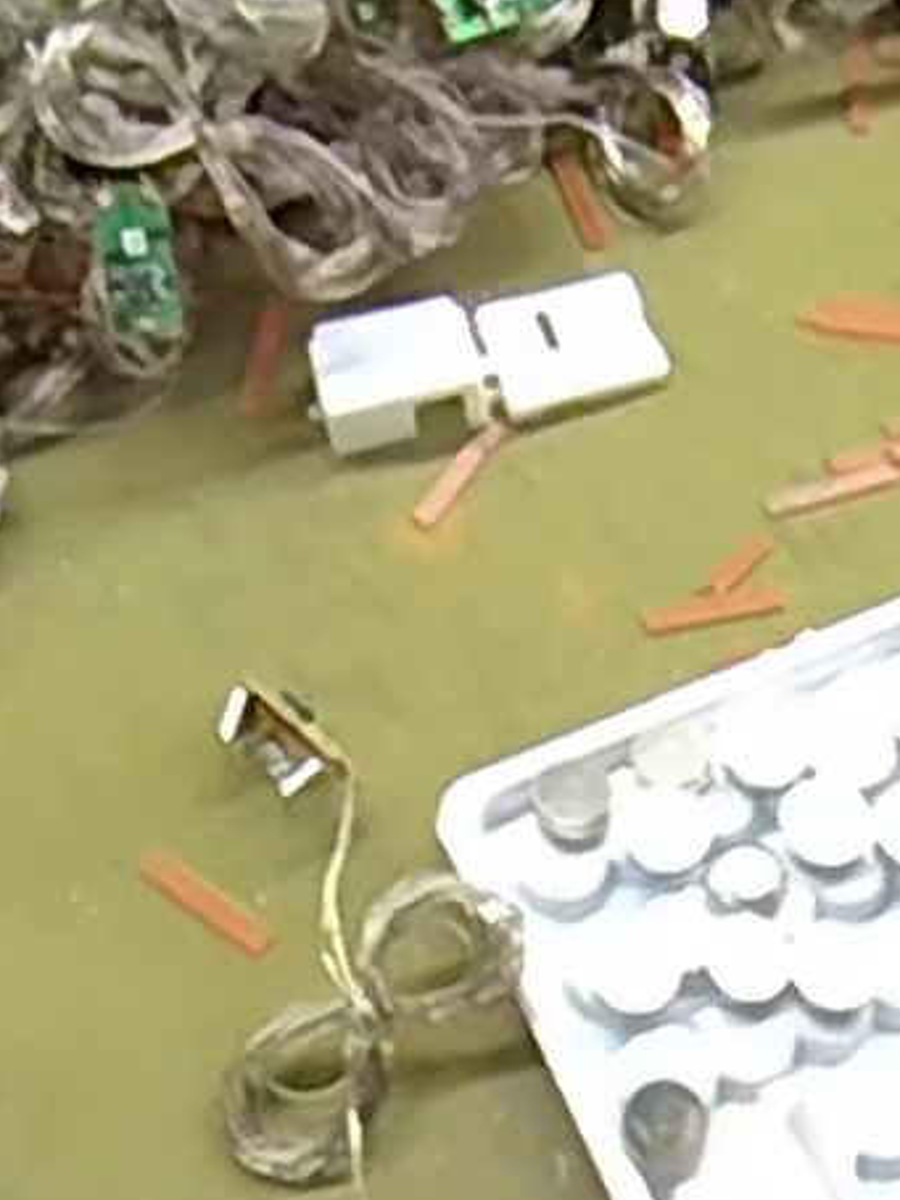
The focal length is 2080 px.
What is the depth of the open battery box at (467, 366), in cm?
32.4
